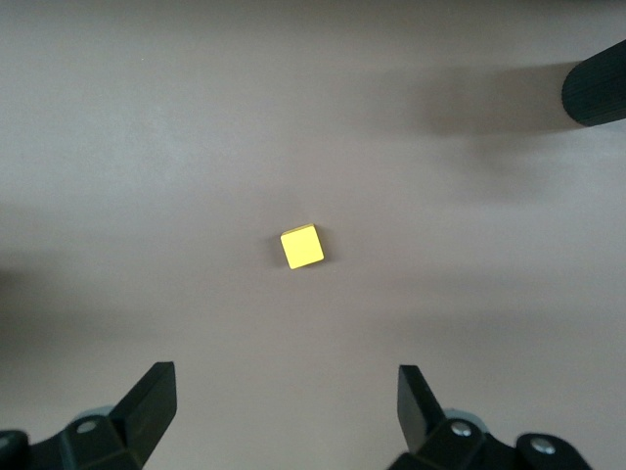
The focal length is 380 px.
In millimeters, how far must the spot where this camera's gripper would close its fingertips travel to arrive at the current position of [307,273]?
418

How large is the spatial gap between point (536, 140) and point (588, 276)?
0.227 metres

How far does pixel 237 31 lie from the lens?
1.778 feet

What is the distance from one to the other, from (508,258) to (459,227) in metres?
0.091

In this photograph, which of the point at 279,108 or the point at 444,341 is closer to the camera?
the point at 279,108

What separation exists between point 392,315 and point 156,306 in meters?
0.368

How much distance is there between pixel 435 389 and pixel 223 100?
55.2cm

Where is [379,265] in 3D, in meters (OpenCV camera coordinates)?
(0.097, 0.045, 0.580)

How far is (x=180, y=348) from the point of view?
0.594 m

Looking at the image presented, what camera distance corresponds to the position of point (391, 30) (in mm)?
541

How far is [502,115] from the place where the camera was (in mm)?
555

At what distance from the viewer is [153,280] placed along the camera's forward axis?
1.909 feet

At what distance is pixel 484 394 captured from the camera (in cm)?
60.2

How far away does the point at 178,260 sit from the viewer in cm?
57.9

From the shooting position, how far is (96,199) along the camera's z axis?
56.8 cm

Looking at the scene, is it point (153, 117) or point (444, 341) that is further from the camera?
point (444, 341)

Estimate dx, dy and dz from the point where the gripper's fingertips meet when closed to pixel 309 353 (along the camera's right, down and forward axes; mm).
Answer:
(1, 125, 431)

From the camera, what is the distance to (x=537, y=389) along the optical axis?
1.971 ft

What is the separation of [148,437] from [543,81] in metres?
0.646

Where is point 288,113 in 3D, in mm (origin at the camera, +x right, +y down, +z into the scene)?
(-40, -181, 555)

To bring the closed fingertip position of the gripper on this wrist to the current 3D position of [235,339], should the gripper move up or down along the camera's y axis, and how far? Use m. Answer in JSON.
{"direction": "down", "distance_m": 0.101}

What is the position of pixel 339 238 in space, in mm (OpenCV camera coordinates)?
(37, 3, 575)

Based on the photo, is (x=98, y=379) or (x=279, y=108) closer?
(x=279, y=108)

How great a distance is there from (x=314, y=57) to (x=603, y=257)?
0.533 meters

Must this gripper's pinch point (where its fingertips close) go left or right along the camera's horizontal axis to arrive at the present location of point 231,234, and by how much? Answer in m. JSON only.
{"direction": "left", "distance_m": 0.117}
